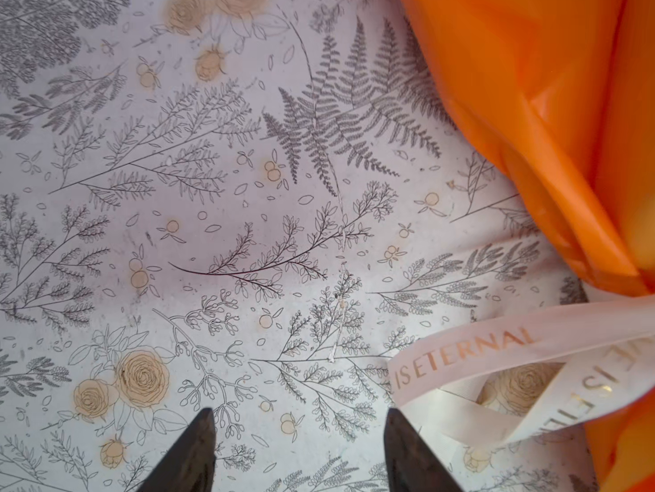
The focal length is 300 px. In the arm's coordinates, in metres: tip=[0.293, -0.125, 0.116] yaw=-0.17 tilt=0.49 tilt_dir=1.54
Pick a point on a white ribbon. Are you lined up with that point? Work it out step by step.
White ribbon: pixel (618, 341)
Where the gripper would land: (308, 335)
Gap right in the image ≈ 0.133 m
Gap up in the image ≈ 0.017 m, ignoring height (the point only appears below the landing spot because of the viewpoint)
Image right, in the arm's axes = (cos(yaw), sin(yaw)) = (cos(-0.17), sin(-0.17)) = (0.986, -0.169)
Image up, in the arm's axes = (-sin(yaw), cos(yaw)) = (0.169, 0.986)
Move = gap right × image right + gap up × image up = 0.133 × (0.986, -0.169) + 0.017 × (0.169, 0.986) = (0.134, -0.006) m
Goal = tip + move = (0.293, -0.125) + (0.134, -0.006) = (0.427, -0.131) m
Distance to move = √(0.134² + (-0.006)²) = 0.134 m
Lined up (within 0.02 m)? 0.134 ≥ 0.02, so no
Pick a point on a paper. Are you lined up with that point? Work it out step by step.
Paper: pixel (193, 199)
Where the gripper would land: (308, 335)
Gap right in the image ≈ -0.080 m
Gap up in the image ≈ 0.087 m
Image right, in the arm's axes = (cos(yaw), sin(yaw)) = (cos(-0.17), sin(-0.17)) = (0.986, -0.169)
Image up, in the arm's axes = (-sin(yaw), cos(yaw)) = (0.169, 0.986)
Move = gap right × image right + gap up × image up = -0.080 × (0.986, -0.169) + 0.087 × (0.169, 0.986) = (-0.064, 0.099) m
Goal = tip + move = (0.293, -0.125) + (-0.064, 0.099) = (0.229, -0.026) m
Distance to move = √((-0.064)² + 0.099²) = 0.118 m
Lined up (within 0.02 m)? 0.118 ≥ 0.02, so no
